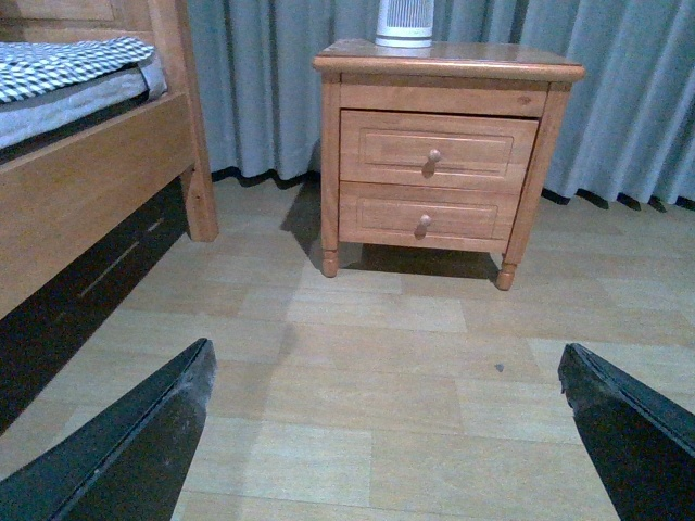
Taking depth into account, point (x=119, y=76) and the floor at (x=368, y=347) are 0.657 m apart.
Of point (x=184, y=161) and the checked cover at (x=65, y=64), the lower depth value goes to the checked cover at (x=65, y=64).
The real-world distance between point (x=593, y=101) and the checked cover at (x=65, y=64) is approximately 1.224 m.
The estimated depth of the floor at (x=368, y=347) from the camera is 0.837 m.
The camera sees point (x=673, y=24) at a depth of 1.071 m.
From where the picture was taken, point (x=119, y=76) is about 0.740 m away.
In the real scene, point (x=669, y=34) and point (x=17, y=256) are separated by 1.455 m, point to point.
